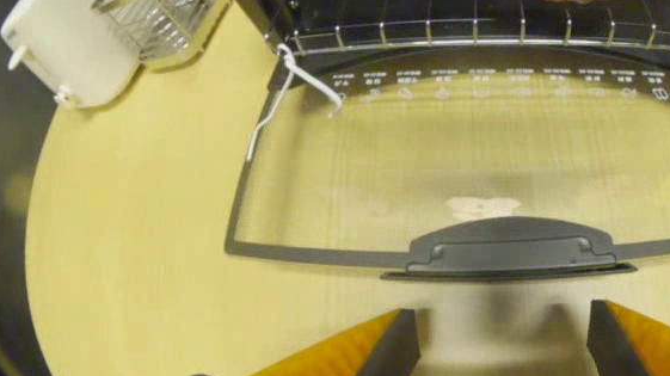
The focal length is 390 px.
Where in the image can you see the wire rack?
[478, 28]

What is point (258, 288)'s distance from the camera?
0.220m

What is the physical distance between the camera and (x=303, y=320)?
0.663 ft

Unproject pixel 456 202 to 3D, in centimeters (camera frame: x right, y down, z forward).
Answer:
(6.2, 0.9, 19.0)

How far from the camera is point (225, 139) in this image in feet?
0.889

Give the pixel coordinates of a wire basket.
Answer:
[171, 11]

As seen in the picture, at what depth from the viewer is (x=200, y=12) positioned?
0.984 feet

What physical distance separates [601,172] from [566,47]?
8.6cm

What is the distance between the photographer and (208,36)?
0.330m

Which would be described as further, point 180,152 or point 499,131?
point 180,152

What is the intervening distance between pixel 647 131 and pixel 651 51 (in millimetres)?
56

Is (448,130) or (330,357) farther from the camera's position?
(448,130)

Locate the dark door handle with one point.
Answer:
(509, 245)

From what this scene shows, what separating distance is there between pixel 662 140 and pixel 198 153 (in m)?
0.311

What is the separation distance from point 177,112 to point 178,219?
4.11 inches

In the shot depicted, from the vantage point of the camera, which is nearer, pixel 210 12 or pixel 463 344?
pixel 463 344

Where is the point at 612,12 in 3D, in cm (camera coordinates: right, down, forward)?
(13.9, -10.8, 14.3)

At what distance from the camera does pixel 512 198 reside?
0.587 feet

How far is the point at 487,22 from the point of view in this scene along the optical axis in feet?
0.583

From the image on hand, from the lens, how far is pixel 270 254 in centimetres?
21.8
